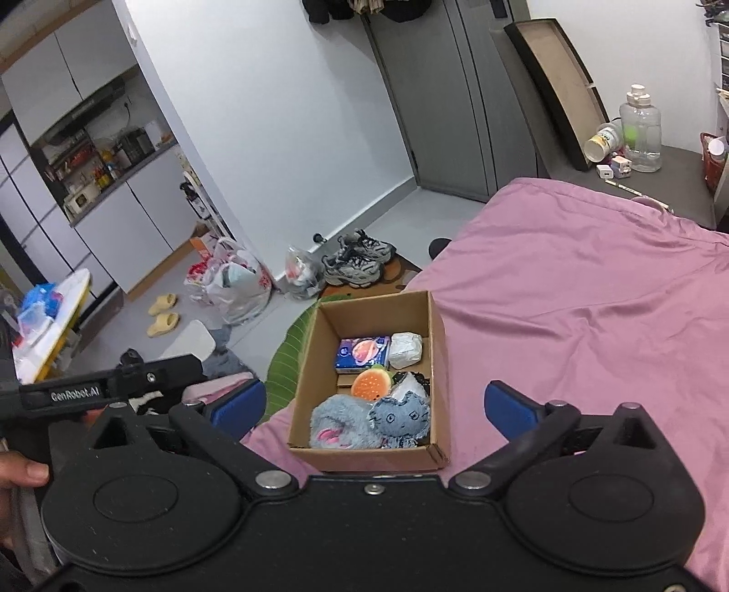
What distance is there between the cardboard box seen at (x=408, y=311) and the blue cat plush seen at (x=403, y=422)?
158 mm.
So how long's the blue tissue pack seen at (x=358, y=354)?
73 mm.
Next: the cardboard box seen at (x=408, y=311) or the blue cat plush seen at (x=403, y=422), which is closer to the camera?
The blue cat plush.
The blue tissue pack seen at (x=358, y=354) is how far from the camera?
463 mm.
